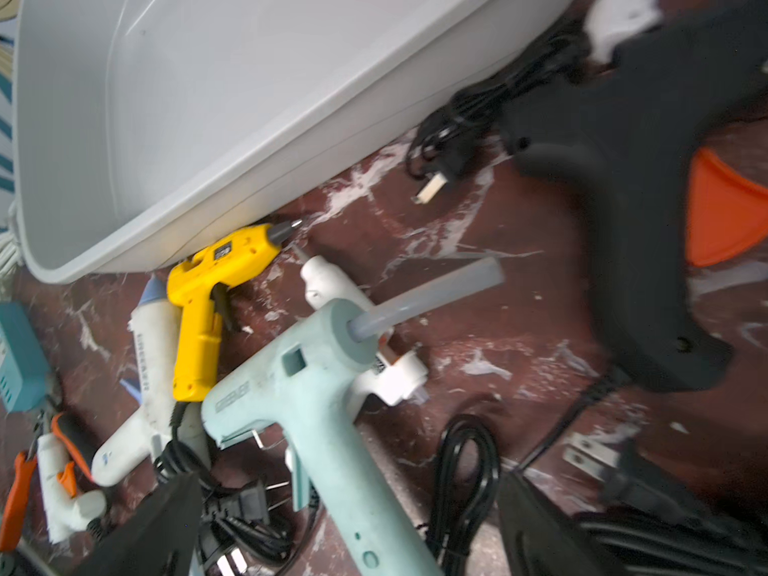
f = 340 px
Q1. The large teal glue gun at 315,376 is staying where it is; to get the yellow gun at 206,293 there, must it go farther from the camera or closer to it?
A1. closer

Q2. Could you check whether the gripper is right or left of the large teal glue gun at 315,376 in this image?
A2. right

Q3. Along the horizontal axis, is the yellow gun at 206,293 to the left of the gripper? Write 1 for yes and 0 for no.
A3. 1

